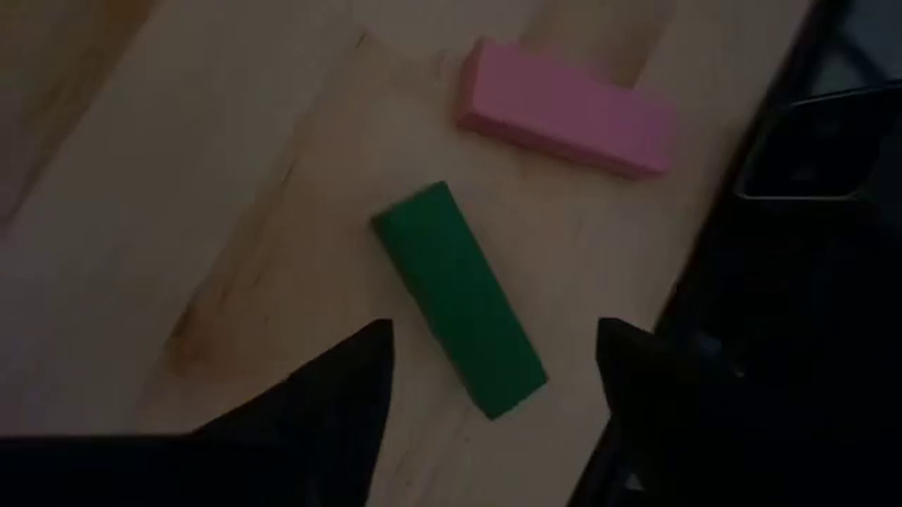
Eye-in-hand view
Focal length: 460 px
A grasp on the pink block seen at 565,110 requires a jaw opening of about 1 inch.
In reality, the green block seen at 457,297 is 1 inch wide.
Based on the photo, the length of the green block seen at 457,297 is estimated at 3 inches.
